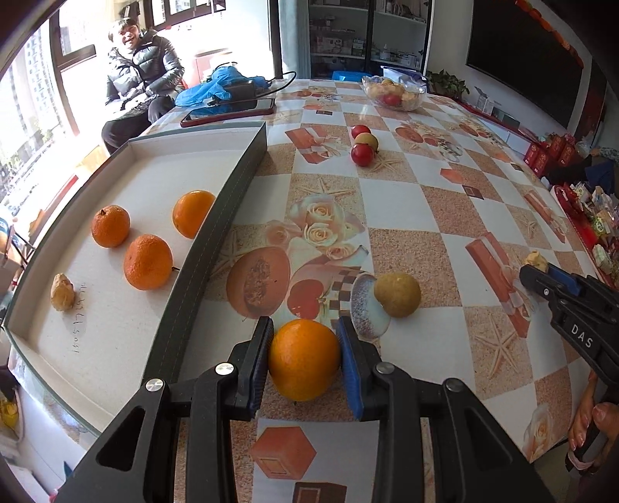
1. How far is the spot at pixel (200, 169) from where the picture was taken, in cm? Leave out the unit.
22
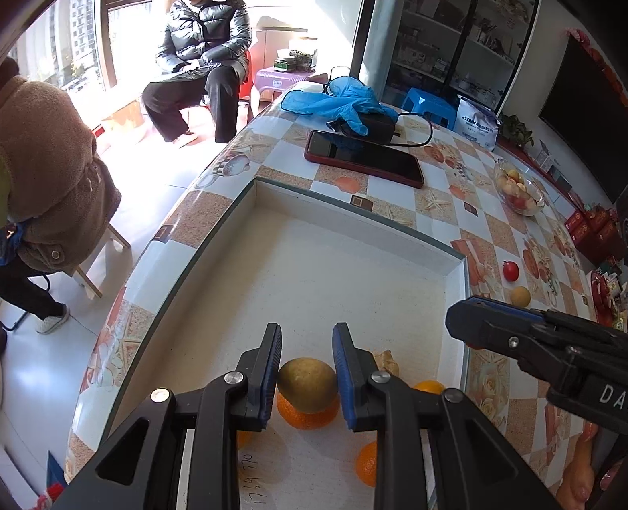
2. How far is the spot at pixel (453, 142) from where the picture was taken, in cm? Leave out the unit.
43
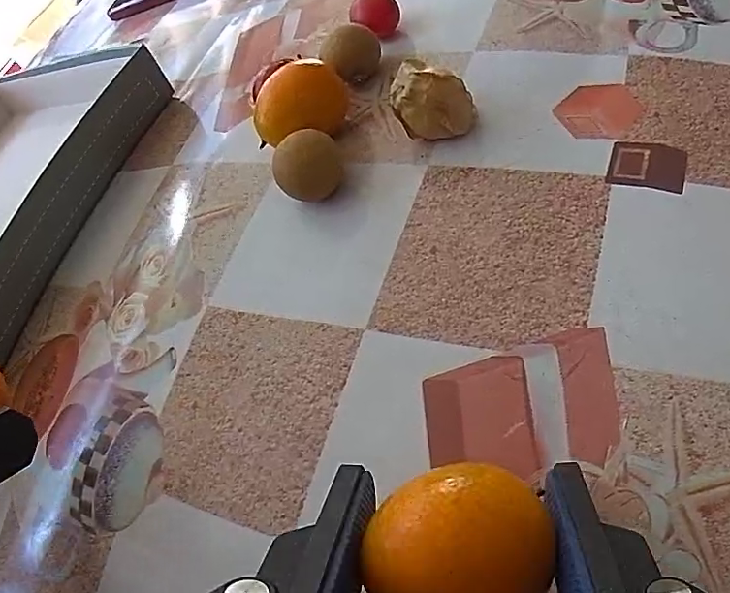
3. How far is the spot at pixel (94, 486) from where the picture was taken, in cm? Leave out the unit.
18
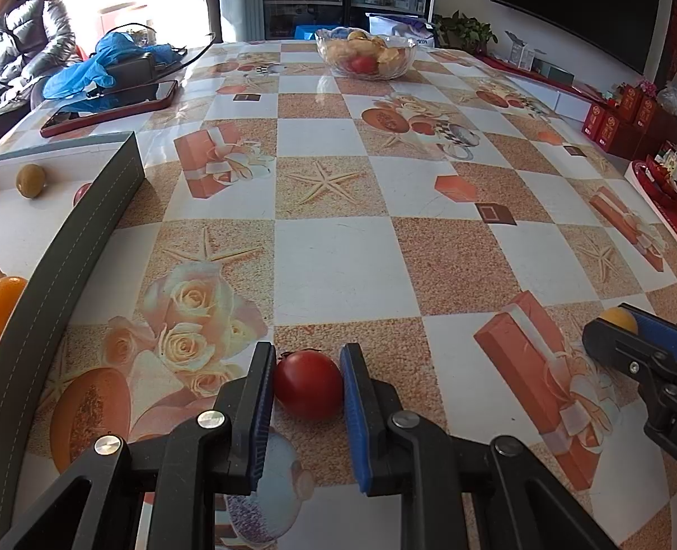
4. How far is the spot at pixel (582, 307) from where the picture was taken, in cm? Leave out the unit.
16
